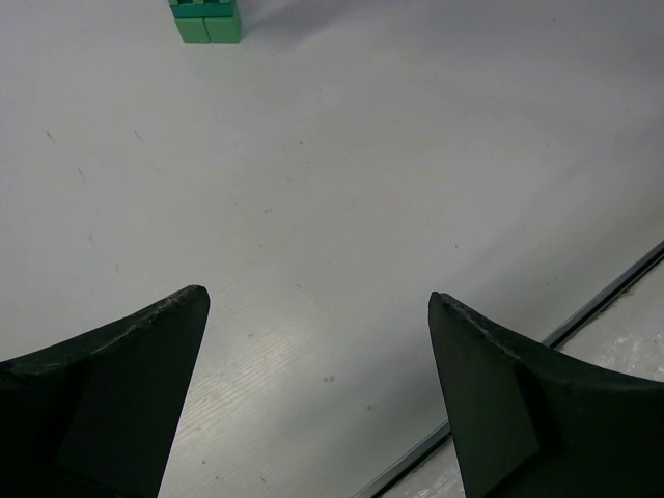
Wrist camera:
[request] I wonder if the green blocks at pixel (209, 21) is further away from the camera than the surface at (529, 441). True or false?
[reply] true
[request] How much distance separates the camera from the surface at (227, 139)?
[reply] The depth is 39.8 cm.
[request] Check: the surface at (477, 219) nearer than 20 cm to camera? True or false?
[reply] false
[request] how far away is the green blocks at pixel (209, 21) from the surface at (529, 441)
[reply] That's roughly 45.3 cm.
